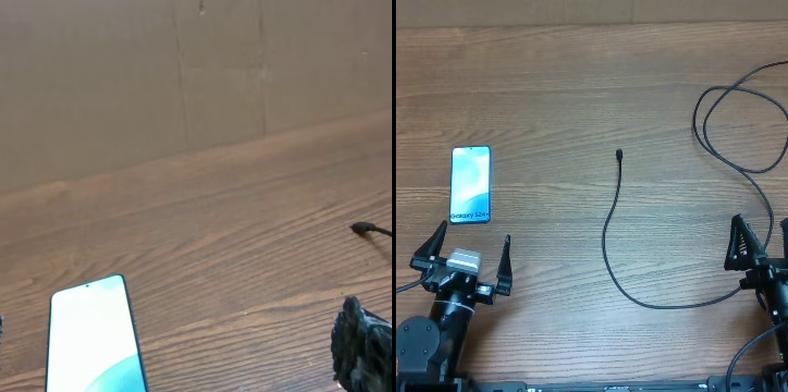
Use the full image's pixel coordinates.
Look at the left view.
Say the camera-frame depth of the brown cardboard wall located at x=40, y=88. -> 52.7 centimetres from the camera.
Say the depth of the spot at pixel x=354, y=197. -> 45.1 centimetres from the camera.
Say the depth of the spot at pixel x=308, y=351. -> 27.4 centimetres from the camera.
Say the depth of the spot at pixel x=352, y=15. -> 61.7 centimetres from the camera.
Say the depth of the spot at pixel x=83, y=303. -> 32.9 centimetres from the camera.
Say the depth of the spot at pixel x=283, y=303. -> 31.7 centimetres from the camera.
